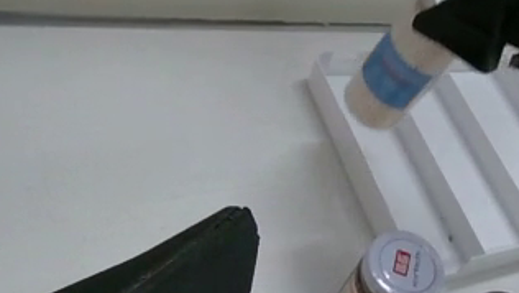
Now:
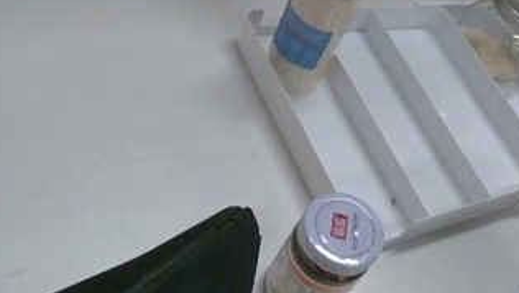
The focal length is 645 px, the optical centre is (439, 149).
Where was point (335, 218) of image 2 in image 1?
[398, 255]
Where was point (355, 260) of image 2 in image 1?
out of view
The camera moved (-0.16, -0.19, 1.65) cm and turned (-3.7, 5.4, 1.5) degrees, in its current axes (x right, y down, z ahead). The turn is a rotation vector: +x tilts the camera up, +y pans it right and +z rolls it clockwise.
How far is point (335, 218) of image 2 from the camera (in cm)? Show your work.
Match in image 1: (398, 255)
Lens distortion: small
With the camera's turn undone = (398, 255) rotated by (3.7, -5.4, -1.5) degrees = (339, 215)
Shift in x = 339 - 335 = 4 px, too small to triangulate
Depth by eye ≈ 45.1 cm
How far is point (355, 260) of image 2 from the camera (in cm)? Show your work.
Match in image 1: out of view, so can't triangulate
Depth by eye ≈ 43.8 cm
